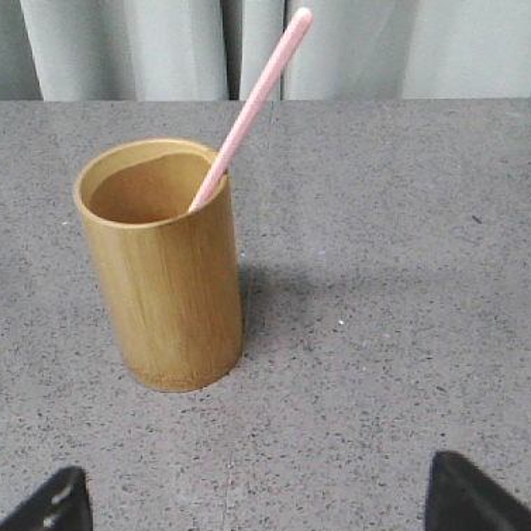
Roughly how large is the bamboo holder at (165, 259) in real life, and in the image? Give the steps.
Physical span ≈ 14.7 cm
Edges: (137, 140), (207, 383)
Apparent span = √((207 - 137)² + (383 - 140)²) = 253 px
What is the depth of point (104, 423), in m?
0.412
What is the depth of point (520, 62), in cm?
64.5
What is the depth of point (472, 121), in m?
0.637
